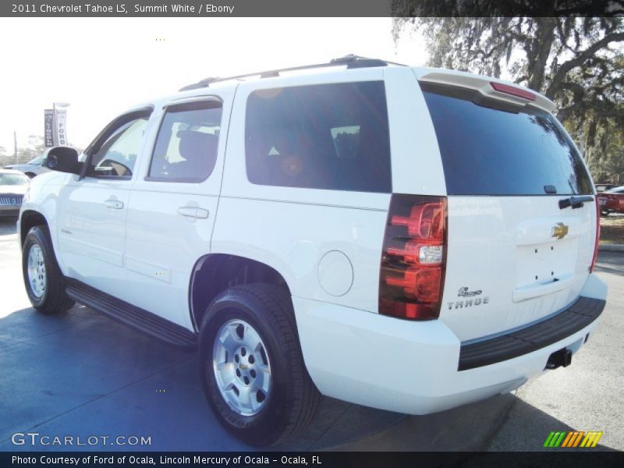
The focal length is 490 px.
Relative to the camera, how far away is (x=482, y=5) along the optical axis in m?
14.8

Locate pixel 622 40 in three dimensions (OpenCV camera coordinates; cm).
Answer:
(1029, -639, 1606)

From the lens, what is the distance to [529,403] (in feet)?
10.9

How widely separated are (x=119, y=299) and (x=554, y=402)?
10.8 feet

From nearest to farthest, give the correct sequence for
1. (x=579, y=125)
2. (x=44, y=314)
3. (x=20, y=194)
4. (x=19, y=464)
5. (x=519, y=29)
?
(x=19, y=464), (x=44, y=314), (x=20, y=194), (x=519, y=29), (x=579, y=125)

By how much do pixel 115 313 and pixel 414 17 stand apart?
15169 mm

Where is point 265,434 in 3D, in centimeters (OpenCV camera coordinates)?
(-25, 106, 258)

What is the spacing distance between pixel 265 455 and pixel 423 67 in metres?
2.19

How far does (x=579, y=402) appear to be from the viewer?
3.34 meters

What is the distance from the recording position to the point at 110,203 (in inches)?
145

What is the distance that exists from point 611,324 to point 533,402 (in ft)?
8.16

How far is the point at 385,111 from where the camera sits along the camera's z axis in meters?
2.26

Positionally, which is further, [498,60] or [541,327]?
[498,60]

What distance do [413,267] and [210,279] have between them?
147 centimetres

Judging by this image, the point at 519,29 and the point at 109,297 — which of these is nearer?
the point at 109,297

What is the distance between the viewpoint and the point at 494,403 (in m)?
3.30

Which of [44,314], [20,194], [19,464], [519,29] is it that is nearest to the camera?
[19,464]

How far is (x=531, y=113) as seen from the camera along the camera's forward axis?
2.95 meters

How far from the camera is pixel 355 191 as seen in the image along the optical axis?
7.38 ft

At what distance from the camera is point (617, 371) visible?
388 cm

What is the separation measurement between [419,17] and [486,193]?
50.1 ft

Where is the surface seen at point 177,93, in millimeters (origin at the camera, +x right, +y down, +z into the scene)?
(-970, -1010, 3498)

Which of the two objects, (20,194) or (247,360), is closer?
(247,360)
